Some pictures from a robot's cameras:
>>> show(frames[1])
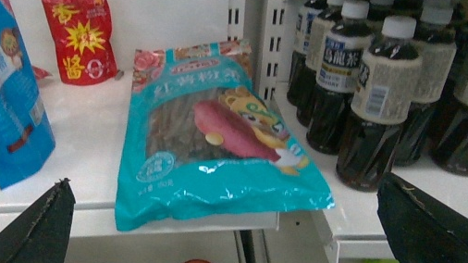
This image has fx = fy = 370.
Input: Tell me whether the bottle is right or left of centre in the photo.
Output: right
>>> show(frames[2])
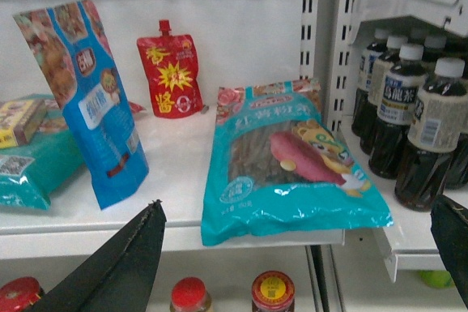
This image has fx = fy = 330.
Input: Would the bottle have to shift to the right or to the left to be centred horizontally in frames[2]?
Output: left
